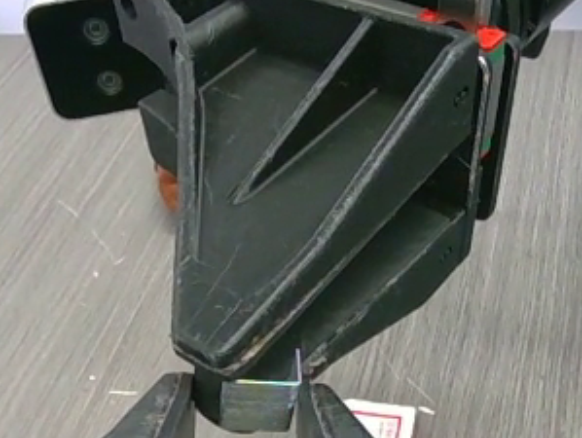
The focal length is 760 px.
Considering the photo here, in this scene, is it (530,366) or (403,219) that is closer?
(403,219)

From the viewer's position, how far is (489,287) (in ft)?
1.423

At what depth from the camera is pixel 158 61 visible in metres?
0.192

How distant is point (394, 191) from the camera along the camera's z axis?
0.482 feet

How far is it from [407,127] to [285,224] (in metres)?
0.029

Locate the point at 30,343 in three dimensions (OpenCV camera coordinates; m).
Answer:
(-0.164, 0.078, 0.469)

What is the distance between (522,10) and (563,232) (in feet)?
0.873

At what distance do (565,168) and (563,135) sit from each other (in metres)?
0.033

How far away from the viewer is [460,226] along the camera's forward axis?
0.177 m

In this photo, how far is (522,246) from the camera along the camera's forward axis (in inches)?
17.82

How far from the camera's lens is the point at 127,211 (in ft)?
1.795

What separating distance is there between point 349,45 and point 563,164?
37.4 cm

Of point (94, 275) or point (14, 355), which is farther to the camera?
point (94, 275)

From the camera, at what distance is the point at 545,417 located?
36.7 cm

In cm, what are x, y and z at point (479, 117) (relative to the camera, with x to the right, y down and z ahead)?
(3.9, -2.0, 16.2)

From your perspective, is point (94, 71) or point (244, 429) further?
point (94, 71)

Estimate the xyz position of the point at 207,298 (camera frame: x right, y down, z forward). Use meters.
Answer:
(-0.014, 0.014, 0.131)

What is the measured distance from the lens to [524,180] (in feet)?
1.617

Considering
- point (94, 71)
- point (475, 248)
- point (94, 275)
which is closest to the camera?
point (94, 71)

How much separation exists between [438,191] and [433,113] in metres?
0.030

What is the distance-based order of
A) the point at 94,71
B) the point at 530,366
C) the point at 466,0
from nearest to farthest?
the point at 466,0
the point at 94,71
the point at 530,366

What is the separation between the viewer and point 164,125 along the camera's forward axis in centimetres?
21.1

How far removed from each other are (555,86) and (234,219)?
1.532 feet
